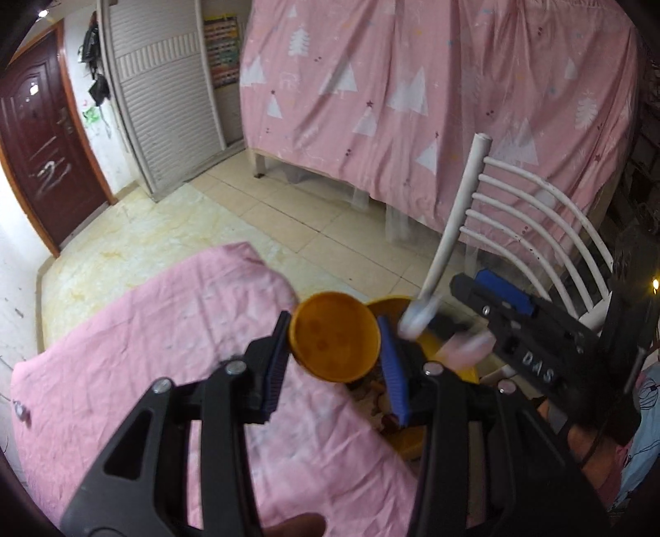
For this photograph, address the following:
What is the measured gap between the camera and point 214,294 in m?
0.249

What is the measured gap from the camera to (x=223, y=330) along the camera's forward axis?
0.730 feet

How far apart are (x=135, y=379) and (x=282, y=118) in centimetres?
144.9

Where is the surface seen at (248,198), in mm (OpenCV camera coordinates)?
(-577, -422, 1618)

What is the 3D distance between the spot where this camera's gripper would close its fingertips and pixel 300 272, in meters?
1.105

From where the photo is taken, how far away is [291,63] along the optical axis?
3.417 feet

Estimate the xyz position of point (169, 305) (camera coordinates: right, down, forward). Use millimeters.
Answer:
(-183, 49, 238)

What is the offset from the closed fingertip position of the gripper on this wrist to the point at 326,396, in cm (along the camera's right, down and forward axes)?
(-0.5, 7.5, 5.6)

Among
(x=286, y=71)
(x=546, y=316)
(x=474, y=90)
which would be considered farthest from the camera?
(x=286, y=71)

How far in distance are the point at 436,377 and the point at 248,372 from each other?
6.2 cm

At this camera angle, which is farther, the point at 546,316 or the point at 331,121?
the point at 331,121

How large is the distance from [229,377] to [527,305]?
0.673ft

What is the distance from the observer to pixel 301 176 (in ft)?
5.553

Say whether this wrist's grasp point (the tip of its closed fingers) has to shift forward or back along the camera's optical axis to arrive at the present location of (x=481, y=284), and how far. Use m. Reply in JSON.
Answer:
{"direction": "forward", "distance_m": 0.028}

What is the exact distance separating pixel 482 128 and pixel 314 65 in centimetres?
84.7

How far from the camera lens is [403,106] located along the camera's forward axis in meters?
0.926

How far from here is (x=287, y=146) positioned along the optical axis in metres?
1.381

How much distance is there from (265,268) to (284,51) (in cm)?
137.3

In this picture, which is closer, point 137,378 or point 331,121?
point 137,378

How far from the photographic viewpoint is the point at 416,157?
0.993m

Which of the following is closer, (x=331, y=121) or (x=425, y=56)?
(x=425, y=56)

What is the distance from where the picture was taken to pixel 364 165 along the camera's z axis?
1.166m

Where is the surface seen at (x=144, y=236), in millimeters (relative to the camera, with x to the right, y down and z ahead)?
(-1316, -170, 1410)

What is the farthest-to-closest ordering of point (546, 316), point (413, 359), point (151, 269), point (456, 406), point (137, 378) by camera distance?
1. point (151, 269)
2. point (137, 378)
3. point (546, 316)
4. point (413, 359)
5. point (456, 406)

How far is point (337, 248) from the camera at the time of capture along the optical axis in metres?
1.323

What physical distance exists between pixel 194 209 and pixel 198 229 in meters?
0.247

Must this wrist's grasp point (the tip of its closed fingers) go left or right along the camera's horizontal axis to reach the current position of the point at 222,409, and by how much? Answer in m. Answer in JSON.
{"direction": "left", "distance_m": 0.031}
